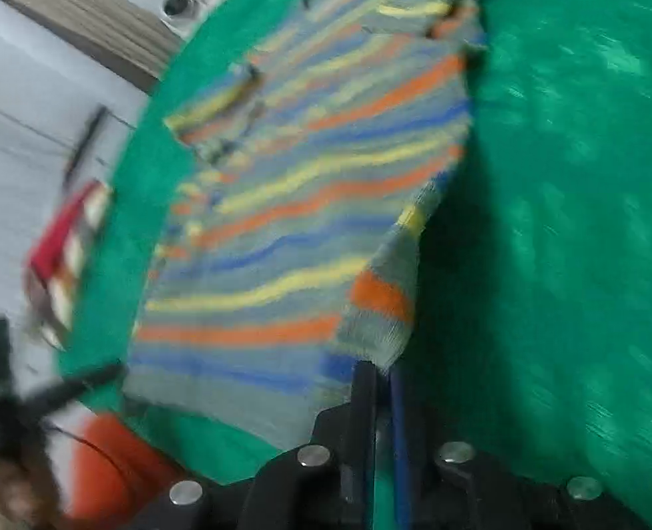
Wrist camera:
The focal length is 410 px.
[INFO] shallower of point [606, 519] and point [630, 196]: Point [606, 519]
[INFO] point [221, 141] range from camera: 40 cm
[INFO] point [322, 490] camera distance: 7 cm
